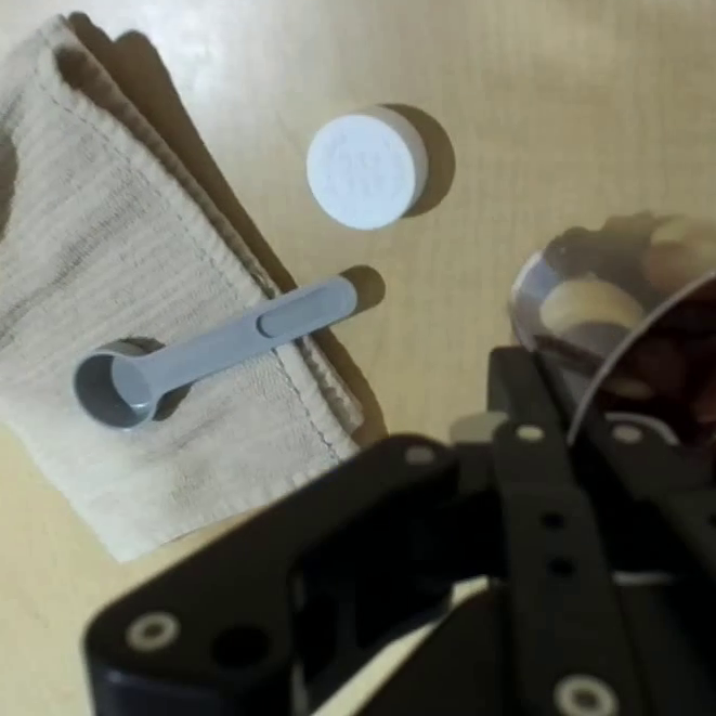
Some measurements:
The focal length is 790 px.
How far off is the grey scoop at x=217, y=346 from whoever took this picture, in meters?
0.343 meters

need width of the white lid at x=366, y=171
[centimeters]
4.7 centimeters

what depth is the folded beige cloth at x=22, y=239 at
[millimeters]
359 millimeters

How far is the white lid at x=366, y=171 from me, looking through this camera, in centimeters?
29.4 centimeters

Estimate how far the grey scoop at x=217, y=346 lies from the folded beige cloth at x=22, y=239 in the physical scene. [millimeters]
104 millimeters

